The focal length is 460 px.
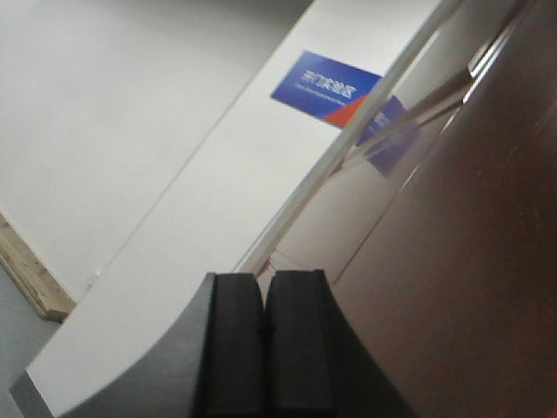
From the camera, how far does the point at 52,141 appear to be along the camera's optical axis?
2680 millimetres

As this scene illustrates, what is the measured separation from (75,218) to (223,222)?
4.037 feet

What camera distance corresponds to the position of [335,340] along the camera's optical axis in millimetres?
93

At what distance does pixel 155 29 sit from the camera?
269.0cm

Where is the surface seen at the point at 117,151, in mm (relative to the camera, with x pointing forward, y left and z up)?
(2432, 860, 309)

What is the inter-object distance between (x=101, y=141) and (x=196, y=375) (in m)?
2.642

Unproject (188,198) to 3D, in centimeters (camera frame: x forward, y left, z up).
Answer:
(171.1, 33.6, 3.8)

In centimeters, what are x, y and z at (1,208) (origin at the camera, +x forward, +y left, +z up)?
(266.3, 161.9, 0.6)

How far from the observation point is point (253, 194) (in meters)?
1.565

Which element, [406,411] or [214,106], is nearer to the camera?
[406,411]

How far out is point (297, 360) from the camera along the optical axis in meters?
0.086

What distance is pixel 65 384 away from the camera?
6.624ft

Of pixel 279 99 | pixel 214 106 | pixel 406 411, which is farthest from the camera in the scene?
pixel 214 106

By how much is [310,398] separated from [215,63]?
2452 millimetres

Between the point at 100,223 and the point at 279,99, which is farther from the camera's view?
the point at 100,223

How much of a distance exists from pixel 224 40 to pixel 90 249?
1304mm

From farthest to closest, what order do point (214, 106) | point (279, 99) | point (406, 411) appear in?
1. point (214, 106)
2. point (279, 99)
3. point (406, 411)

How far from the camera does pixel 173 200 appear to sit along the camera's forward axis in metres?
1.784

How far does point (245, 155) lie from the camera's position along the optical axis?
63.09 inches

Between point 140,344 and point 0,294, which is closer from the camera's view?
point 140,344

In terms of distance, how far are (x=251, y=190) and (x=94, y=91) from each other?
5.333ft

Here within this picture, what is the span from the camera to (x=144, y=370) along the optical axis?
0.082 metres

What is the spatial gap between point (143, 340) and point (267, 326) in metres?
1.935
